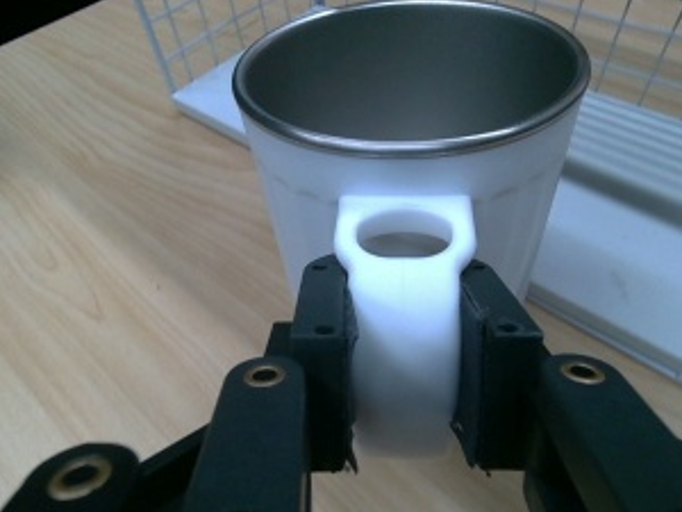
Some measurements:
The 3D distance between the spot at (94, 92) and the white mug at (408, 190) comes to 36 cm.
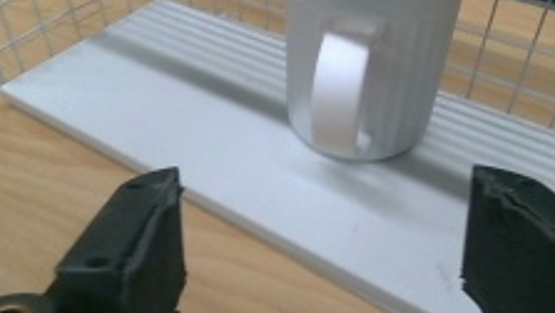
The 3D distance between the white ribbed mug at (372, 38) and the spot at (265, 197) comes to 10 cm.
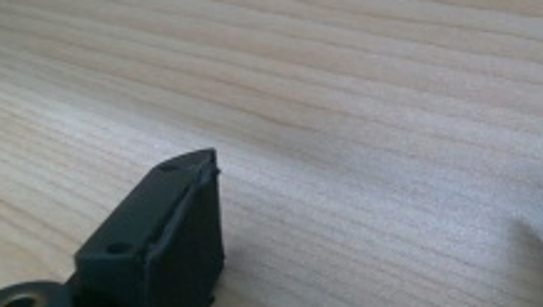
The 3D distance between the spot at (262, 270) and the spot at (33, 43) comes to 8 cm.
